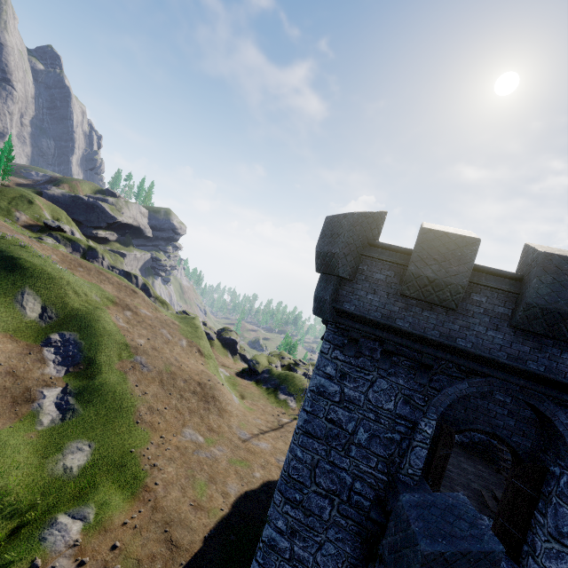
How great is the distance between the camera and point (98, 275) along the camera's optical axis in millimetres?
42594

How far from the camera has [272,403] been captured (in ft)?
123

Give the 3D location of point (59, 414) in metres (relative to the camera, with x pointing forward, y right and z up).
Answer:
(21.50, -16.96, -9.84)

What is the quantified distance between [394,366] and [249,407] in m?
29.7

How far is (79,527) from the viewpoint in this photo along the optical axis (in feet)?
47.8

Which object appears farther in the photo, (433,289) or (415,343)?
(415,343)

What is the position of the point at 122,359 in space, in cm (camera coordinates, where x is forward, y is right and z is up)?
(2850, -1616, -761)

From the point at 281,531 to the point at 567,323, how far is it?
9466 mm

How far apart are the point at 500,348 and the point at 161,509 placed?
19.4m

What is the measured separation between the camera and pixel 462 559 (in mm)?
4711

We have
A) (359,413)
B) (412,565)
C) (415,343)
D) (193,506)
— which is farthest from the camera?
(193,506)

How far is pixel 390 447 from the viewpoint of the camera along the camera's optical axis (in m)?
7.90

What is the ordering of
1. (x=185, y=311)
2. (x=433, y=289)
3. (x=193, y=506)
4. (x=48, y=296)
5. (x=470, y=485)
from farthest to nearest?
(x=185, y=311) > (x=48, y=296) > (x=193, y=506) > (x=470, y=485) > (x=433, y=289)

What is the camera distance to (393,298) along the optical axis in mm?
7812

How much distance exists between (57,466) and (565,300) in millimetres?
26176

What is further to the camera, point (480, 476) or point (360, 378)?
point (480, 476)

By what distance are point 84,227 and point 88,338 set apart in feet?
160

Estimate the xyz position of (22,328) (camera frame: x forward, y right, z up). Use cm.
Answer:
(2725, -2508, -430)

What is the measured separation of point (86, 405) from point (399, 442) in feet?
80.6

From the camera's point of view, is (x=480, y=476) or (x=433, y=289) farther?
(x=480, y=476)

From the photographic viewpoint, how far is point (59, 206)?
2509 inches

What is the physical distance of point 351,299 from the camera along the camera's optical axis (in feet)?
26.9

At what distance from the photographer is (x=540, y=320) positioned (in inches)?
251
